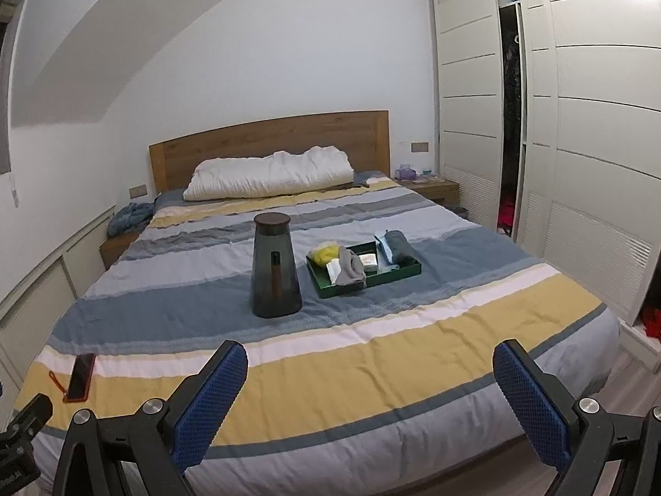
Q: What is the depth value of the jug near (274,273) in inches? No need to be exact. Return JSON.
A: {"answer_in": 27}
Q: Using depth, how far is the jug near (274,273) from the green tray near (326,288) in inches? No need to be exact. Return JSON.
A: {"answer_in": 6}
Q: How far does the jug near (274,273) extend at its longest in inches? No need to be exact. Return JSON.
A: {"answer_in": 10}
